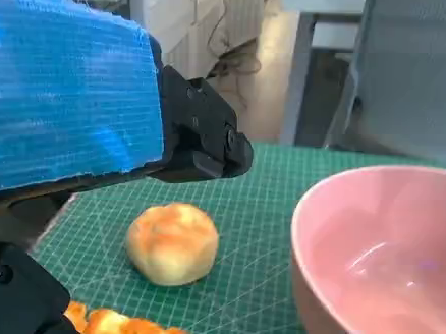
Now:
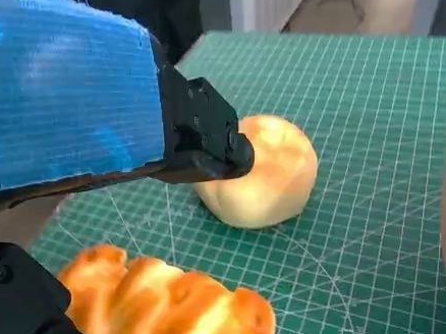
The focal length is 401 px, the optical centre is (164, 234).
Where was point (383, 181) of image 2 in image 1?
[262, 250]
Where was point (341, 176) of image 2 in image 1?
[235, 246]
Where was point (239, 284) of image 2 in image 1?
[168, 327]
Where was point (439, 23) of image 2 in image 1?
[302, 120]
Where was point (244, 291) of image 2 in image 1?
[174, 330]
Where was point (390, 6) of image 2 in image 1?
[266, 101]
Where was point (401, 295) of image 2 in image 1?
[277, 328]
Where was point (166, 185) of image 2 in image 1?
[105, 254]
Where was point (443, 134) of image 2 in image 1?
hidden
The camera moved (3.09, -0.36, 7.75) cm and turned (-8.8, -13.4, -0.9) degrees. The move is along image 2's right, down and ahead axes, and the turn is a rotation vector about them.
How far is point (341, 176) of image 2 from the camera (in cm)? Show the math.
In image 1: (235, 246)
Lens distortion: small
Without the rotation = (235, 246) rotated by (8.8, 13.4, 0.9) degrees = (339, 184)
Disparity in y = 184 - 176 = 8 px, too small to triangulate
Depth by eye ≈ 26.7 cm
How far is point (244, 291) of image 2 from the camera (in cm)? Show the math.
In image 1: (174, 330)
Lens distortion: small
Without the rotation = (174, 330) rotated by (8.8, 13.4, 0.9) degrees = (268, 269)
Disparity in x = 268 - 244 = 24 px
Pixels from centre = 268 - 164 = 104 px
Depth = (focal length × move right - pixels from centre × move ahead) / disparity = (401 × 3.09 - 104 × 7.75) / 24 = (1239.09 - 806) / 24 = 433.09 / 24 = 18.0 cm
